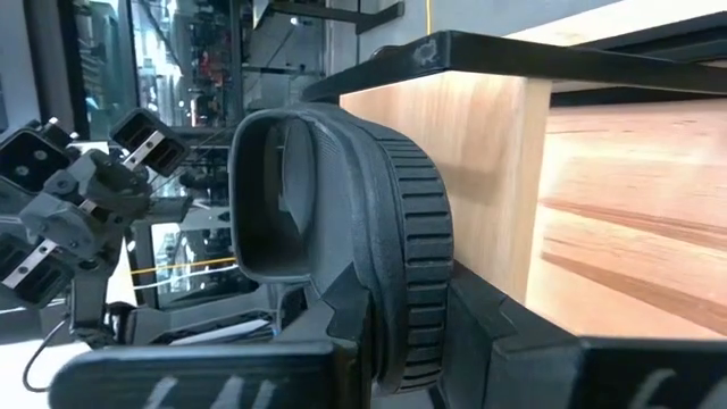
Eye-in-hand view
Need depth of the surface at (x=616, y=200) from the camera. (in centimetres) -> 23.9
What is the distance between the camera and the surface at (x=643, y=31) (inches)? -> 8.0
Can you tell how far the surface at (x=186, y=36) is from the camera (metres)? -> 3.277
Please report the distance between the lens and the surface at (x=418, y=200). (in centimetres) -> 8.8
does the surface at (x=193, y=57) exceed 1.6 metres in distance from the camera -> Yes.
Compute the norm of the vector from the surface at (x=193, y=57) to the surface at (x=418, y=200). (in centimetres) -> 387.8
